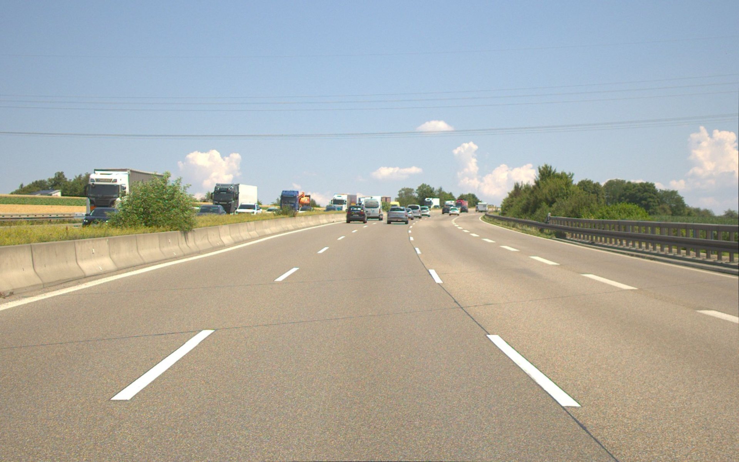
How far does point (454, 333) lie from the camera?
16.7 meters

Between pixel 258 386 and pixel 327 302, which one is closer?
pixel 258 386

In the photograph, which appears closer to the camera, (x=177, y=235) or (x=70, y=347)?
(x=70, y=347)

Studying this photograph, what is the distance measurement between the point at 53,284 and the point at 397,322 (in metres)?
9.24

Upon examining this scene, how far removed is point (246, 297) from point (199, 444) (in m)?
14.3

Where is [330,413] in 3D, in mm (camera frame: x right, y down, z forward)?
(-276, 1401, 9960)

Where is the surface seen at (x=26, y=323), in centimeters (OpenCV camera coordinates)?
(-446, 126, 1725)

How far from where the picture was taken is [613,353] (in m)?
14.4

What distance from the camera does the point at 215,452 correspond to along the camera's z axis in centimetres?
827

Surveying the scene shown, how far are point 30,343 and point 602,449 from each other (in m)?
8.15

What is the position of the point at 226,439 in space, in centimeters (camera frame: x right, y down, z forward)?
(-94, 141, 879)

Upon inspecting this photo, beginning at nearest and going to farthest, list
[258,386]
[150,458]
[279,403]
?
[150,458] < [279,403] < [258,386]

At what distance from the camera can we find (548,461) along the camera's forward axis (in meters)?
8.02

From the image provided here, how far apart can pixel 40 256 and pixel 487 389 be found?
49.4ft

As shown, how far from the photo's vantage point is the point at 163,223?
1685 inches

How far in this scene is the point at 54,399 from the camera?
10.6 metres

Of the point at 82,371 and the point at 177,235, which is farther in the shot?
the point at 177,235

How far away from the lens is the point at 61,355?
45.0 ft

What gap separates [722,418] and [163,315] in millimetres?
10518

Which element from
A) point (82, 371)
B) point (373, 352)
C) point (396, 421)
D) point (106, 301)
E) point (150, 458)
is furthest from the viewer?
point (106, 301)

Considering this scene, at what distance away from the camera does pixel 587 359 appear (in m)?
13.8

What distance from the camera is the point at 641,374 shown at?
41.2 feet

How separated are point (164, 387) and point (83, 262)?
17.2 metres
